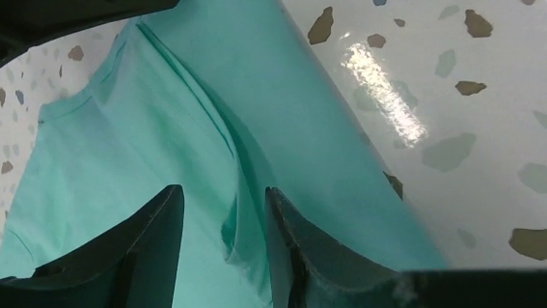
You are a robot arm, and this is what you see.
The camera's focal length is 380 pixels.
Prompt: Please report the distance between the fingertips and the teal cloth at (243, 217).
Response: About 4.2 centimeters straight-line.

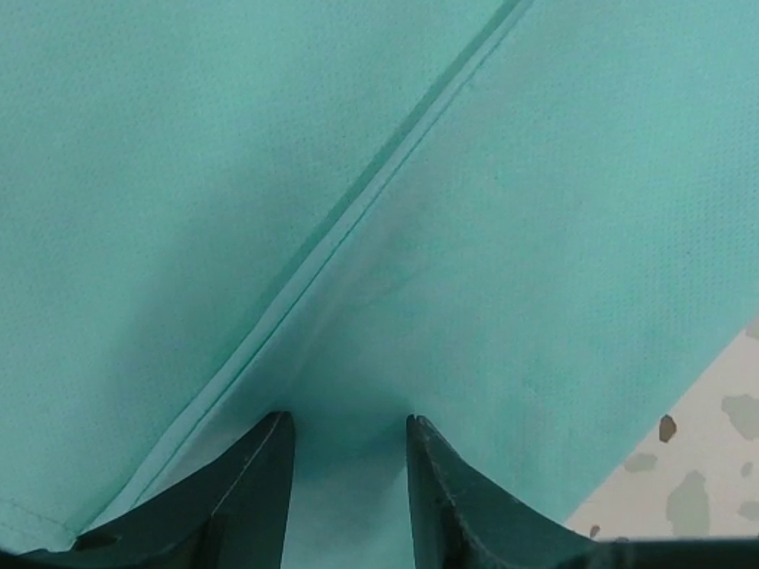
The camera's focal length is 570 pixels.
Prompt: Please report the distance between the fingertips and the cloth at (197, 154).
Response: About 7.6 centimeters straight-line.

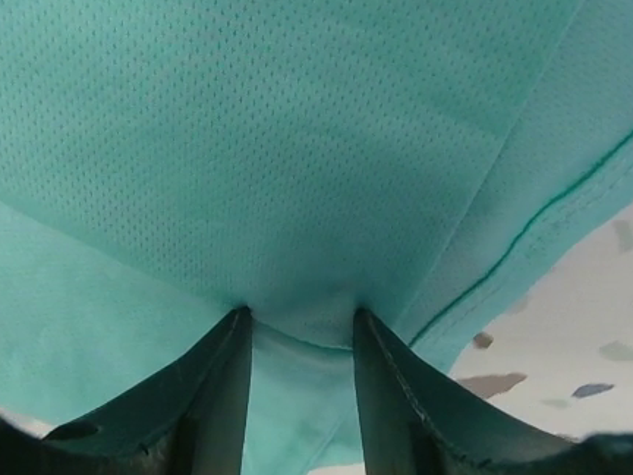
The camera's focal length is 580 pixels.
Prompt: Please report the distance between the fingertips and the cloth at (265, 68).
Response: About 6.9 centimeters straight-line.

